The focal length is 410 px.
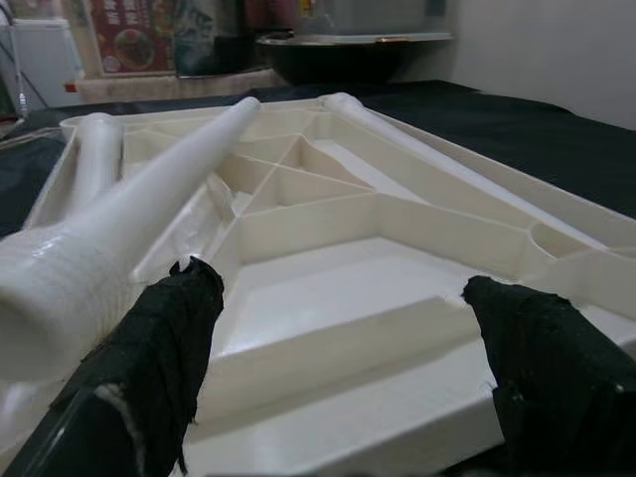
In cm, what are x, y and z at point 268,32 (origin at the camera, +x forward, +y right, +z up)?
(102.9, -13.8, 52.6)

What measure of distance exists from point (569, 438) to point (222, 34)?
1075mm

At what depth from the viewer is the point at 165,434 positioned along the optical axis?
0.070 metres

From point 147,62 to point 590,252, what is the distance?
1.020 meters

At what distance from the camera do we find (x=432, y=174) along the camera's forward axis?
1.026ft

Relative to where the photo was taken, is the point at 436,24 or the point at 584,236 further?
the point at 436,24

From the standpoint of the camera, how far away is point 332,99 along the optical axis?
503 millimetres

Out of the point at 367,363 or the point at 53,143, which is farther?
the point at 53,143

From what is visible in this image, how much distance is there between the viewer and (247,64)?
1018mm

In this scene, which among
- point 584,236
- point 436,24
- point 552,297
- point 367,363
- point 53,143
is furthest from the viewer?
point 436,24

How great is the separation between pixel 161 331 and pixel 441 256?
0.687ft

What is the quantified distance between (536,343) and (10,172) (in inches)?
19.66

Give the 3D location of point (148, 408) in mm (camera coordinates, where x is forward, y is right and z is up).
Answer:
(64, -28, -27)

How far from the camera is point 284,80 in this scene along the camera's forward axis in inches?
37.00

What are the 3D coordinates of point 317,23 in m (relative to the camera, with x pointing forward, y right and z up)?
(0.803, -0.011, 0.428)

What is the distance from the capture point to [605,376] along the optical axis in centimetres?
6.1

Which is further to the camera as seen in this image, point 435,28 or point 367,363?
point 435,28

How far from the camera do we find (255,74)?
0.995 meters

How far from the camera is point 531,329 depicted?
7.7cm

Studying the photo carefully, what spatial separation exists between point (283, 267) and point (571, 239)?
0.521 feet

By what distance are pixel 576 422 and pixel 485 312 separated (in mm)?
33

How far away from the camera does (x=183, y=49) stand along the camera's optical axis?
939 millimetres

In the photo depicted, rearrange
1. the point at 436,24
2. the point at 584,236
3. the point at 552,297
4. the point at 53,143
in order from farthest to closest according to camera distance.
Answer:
the point at 436,24 → the point at 53,143 → the point at 584,236 → the point at 552,297
